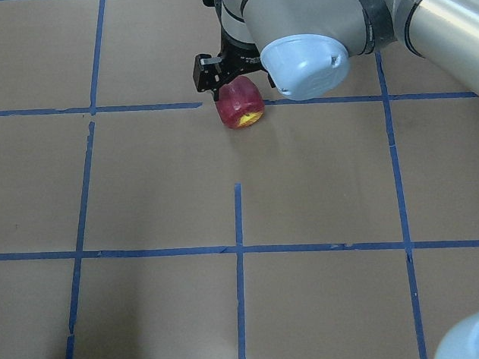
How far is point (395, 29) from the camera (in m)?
0.505
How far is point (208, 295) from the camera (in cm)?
76.1
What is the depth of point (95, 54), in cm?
94.0
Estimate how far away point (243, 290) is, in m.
0.763
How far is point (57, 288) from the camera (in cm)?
77.6
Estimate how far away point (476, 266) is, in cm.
75.7
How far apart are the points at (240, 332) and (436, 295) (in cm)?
28.1
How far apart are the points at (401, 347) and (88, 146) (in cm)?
55.2
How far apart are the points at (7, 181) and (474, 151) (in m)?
0.741
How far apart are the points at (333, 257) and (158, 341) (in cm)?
27.6
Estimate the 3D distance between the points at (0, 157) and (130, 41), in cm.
29.4
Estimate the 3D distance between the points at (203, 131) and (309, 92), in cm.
36.6
